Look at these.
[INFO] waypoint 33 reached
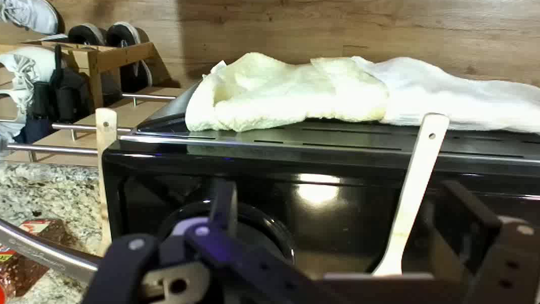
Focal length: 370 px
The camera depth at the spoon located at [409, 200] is 17 in.
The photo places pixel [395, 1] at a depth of 47 in.
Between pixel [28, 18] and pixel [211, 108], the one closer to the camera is pixel [211, 108].
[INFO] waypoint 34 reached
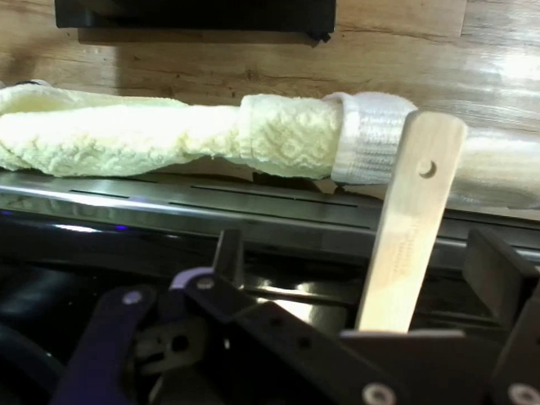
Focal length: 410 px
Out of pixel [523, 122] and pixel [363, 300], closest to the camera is pixel [363, 300].
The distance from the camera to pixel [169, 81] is 44 in.
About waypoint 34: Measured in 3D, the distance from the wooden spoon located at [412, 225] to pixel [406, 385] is 4 in.
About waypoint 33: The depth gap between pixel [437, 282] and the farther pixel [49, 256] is 10 in.
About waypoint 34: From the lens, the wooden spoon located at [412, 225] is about 7 in away.
